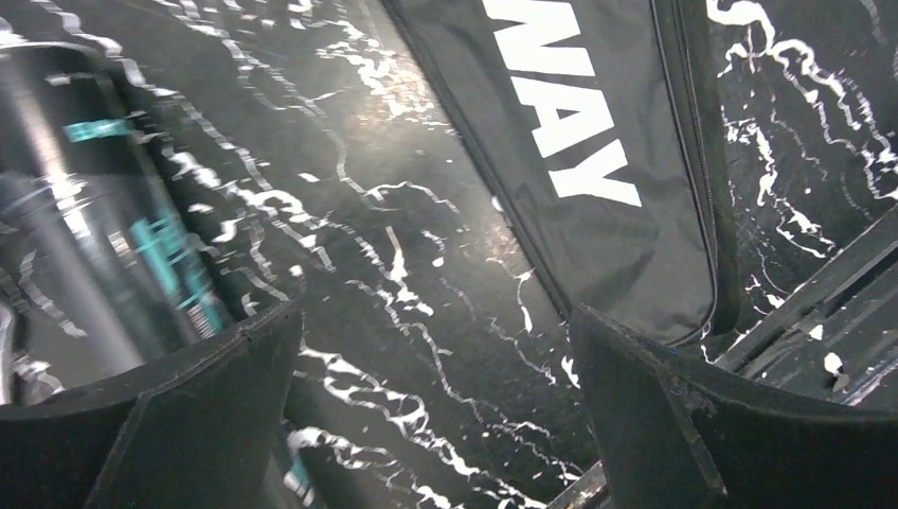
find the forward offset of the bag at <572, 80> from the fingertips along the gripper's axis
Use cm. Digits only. 17
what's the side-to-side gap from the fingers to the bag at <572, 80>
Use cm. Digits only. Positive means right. 8
